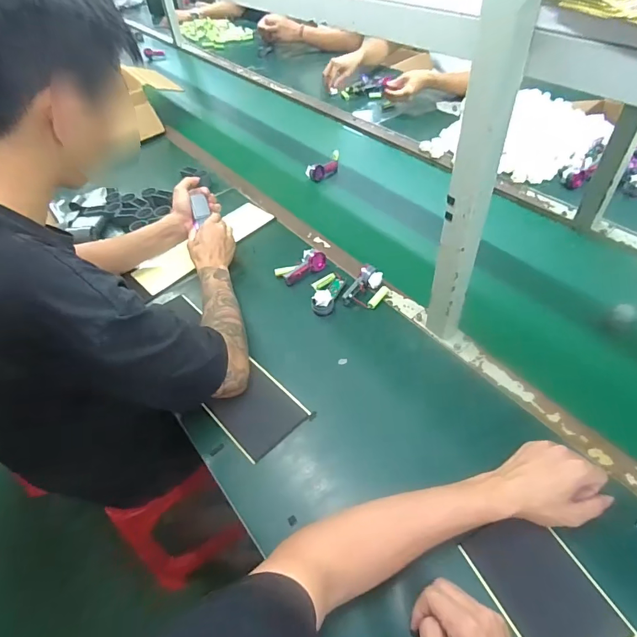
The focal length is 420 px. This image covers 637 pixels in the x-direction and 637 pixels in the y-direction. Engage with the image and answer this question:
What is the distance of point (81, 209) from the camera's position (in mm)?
1057

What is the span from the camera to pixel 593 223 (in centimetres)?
89.0

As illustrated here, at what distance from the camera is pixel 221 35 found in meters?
2.080

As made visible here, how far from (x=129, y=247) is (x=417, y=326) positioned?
23.25 inches

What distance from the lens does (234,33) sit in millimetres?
2093

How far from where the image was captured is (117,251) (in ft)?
2.783

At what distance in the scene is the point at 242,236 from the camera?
36.63 inches

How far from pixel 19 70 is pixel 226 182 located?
676 millimetres

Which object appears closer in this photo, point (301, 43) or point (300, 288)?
point (300, 288)

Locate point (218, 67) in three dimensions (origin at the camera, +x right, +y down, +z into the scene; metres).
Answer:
(-0.429, -1.080, 1.816)

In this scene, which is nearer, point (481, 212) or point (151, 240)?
point (481, 212)

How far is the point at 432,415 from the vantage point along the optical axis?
0.647 metres

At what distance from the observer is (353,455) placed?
625 mm

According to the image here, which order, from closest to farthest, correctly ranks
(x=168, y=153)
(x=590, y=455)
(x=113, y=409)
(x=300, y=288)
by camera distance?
(x=590, y=455) → (x=113, y=409) → (x=300, y=288) → (x=168, y=153)

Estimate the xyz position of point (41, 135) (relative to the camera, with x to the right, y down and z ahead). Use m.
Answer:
(-0.319, -0.211, 0.486)

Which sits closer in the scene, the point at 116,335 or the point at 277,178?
the point at 116,335

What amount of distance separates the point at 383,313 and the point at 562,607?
1.518 ft

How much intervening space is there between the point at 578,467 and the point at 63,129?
0.719 m

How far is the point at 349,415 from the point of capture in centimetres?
64.7

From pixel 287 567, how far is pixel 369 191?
0.877 metres

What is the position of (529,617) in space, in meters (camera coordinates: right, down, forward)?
(0.227, 0.321, 0.454)

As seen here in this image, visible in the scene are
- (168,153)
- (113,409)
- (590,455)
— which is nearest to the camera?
(590,455)

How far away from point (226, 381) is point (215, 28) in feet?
7.246
